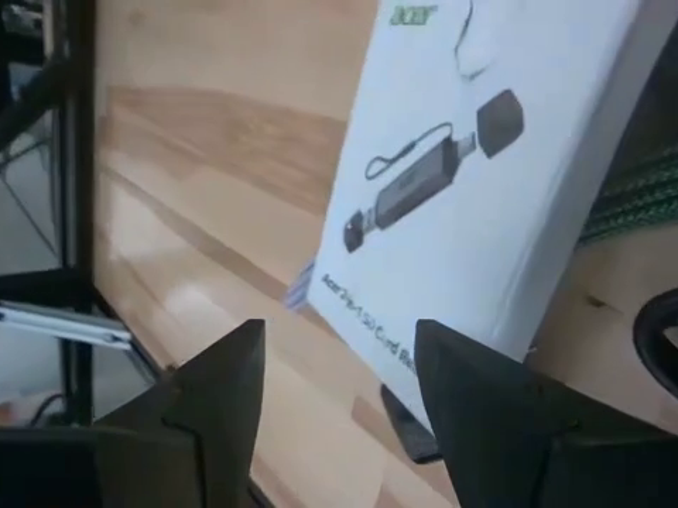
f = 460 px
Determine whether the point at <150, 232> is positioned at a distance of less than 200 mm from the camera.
no
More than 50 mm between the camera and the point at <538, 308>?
yes
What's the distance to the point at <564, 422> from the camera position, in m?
0.063 m
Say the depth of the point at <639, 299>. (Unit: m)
0.137 m
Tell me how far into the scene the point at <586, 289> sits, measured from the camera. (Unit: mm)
146 mm
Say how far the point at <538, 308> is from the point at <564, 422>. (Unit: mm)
52 mm
